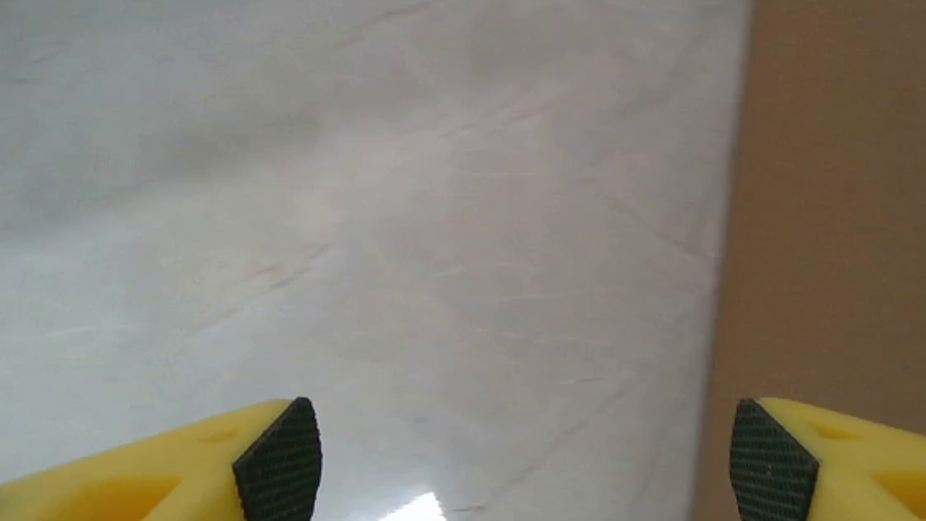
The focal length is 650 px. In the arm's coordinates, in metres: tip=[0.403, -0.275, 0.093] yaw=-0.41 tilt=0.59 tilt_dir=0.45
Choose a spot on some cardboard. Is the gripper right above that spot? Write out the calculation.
Cardboard: pixel (887, 284)
Going straight down, the gripper lands at: (403, 326)
Offset right in the picture ≈ 0.089 m
Offset up in the picture ≈ 0.013 m
Picture right, in the arm's axes = (cos(yaw), sin(yaw)) = (cos(-0.41), sin(-0.41)) = (0.917, -0.399)
Picture up, in the arm's axes = (-sin(yaw), cos(yaw)) = (0.399, 0.917)
Move = offset right × picture right + offset up × picture up = 0.089 × (0.917, -0.399) + 0.013 × (0.399, 0.917) = (0.087, -0.024) m
Target = tip + move = (0.403, -0.275) + (0.087, -0.024) = (0.490, -0.299) m
Length of the move = √(0.087² + (-0.024)²) = 0.090 m
Lined up (within 0.02 m)? 0.090 ≥ 0.02, so no
